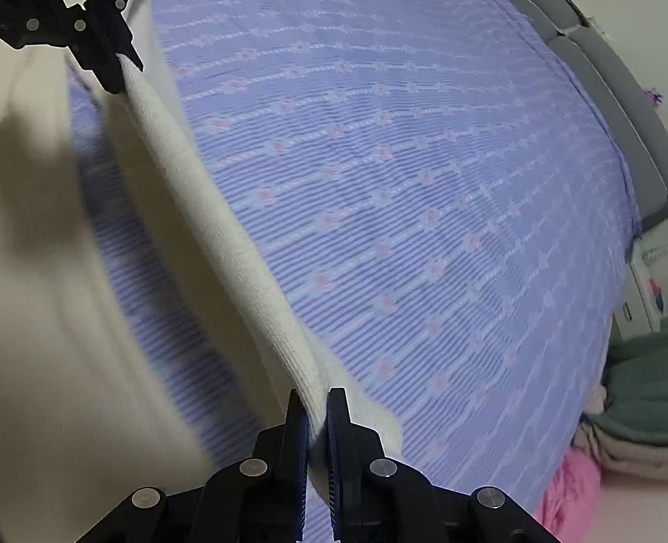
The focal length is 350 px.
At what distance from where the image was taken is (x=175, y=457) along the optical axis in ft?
0.732

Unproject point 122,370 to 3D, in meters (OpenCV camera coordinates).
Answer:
(-0.164, 0.074, 0.230)

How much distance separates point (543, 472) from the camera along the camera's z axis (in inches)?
15.92

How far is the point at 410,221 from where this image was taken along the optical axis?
1.352ft

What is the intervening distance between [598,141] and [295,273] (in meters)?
1.423

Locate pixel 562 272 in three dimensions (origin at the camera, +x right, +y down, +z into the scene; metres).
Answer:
(0.442, -0.008, 0.580)

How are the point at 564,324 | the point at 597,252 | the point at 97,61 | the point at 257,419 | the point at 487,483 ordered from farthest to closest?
the point at 597,252, the point at 564,324, the point at 487,483, the point at 257,419, the point at 97,61

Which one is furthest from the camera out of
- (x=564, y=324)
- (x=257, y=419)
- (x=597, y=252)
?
(x=597, y=252)

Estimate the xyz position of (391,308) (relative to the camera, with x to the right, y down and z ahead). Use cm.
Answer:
(6.0, 3.8, 35.9)

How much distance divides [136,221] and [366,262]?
228mm

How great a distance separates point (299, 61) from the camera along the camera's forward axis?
1.417ft

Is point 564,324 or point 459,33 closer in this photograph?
point 564,324

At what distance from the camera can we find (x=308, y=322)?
0.315 meters

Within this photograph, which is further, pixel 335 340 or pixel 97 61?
pixel 335 340

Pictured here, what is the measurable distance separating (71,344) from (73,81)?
0.294 meters

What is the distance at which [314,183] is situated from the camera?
37.2 centimetres

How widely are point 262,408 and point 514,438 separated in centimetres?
34.2

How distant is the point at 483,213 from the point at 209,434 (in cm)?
46.3

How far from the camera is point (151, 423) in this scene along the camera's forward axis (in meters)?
0.225

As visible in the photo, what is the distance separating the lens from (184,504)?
0.059 metres

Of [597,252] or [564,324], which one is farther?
[597,252]

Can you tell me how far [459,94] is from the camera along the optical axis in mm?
612

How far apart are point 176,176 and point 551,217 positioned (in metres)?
0.727
